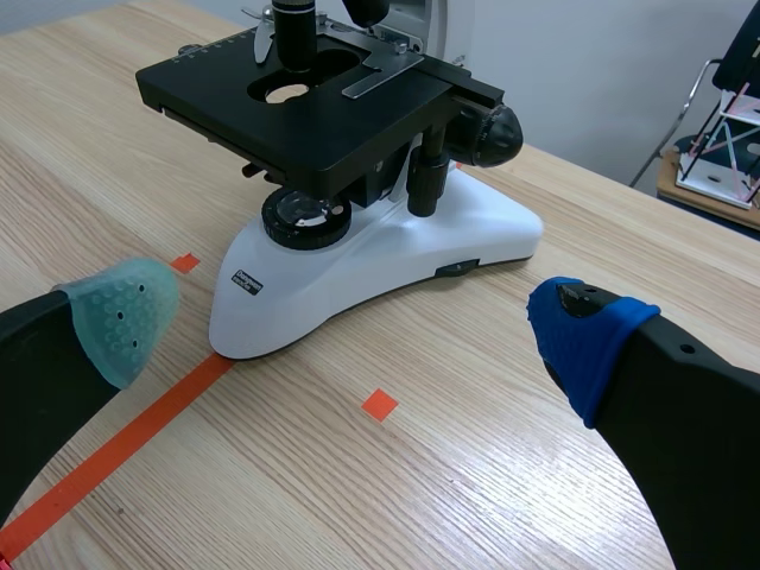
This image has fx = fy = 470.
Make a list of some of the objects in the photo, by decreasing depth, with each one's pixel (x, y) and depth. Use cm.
1. black chair: [734, 70]; 97.3 cm
2. orange tape strip: [185, 264]; 40.7 cm
3. orange tape square: [379, 405]; 33.3 cm
4. orange tape strip: [20, 533]; 26.4 cm
5. white and black microscope: [362, 128]; 23.0 cm

